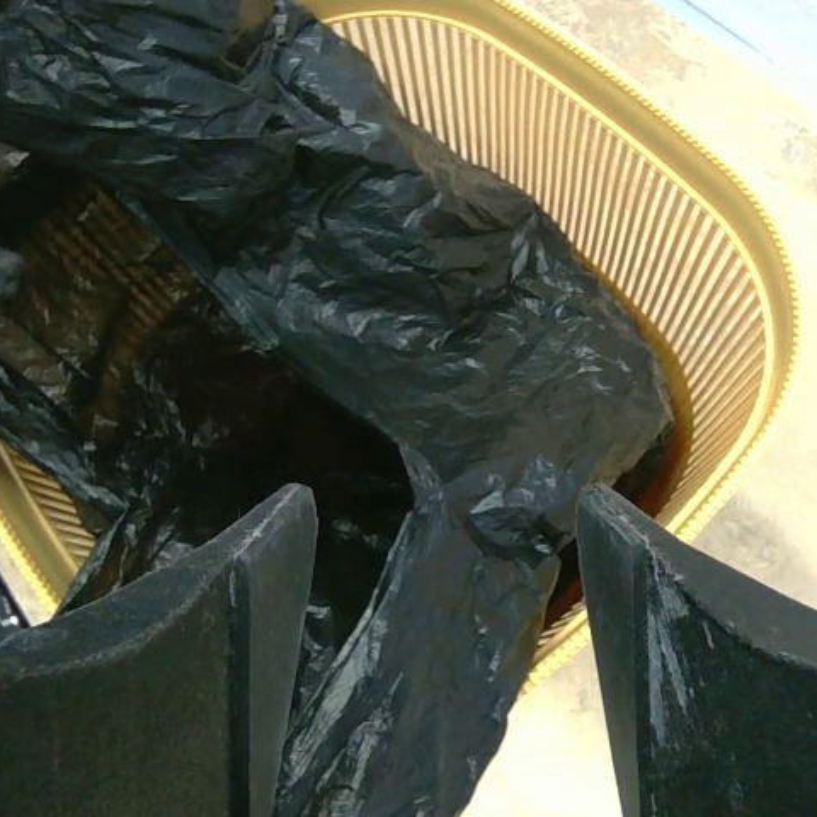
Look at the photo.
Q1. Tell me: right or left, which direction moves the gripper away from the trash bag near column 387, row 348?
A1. Right.

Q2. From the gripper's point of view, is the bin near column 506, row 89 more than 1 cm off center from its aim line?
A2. Yes.

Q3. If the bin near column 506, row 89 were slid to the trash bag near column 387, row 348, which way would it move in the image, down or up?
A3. Down.

